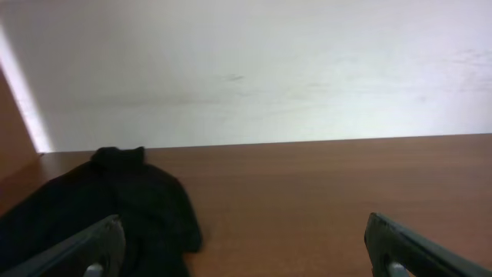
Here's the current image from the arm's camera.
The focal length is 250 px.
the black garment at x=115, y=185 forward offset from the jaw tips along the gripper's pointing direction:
0.291 m
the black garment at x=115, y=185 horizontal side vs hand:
left
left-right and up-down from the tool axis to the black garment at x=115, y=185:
left 0.235 m and down 0.199 m
